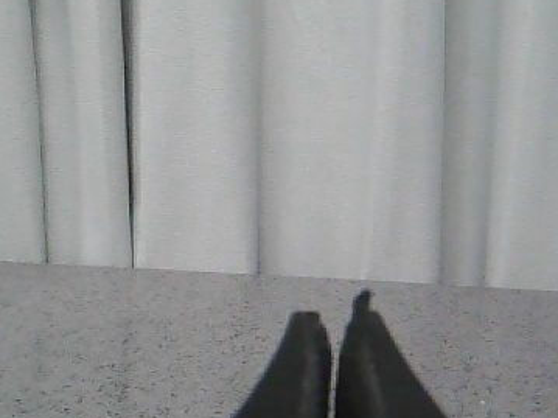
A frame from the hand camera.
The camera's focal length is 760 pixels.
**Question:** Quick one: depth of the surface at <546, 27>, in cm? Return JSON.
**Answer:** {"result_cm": 59.9}

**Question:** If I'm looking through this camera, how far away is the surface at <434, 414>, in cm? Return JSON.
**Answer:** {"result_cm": 8.4}

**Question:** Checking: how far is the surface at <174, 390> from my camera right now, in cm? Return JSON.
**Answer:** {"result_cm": 47.5}

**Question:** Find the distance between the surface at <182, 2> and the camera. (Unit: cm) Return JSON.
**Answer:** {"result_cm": 60.7}

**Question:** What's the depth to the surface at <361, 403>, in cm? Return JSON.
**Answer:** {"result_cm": 8.8}

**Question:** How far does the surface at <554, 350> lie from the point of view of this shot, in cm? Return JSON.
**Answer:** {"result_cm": 54.7}

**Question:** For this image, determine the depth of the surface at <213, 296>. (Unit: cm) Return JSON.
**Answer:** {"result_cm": 61.9}

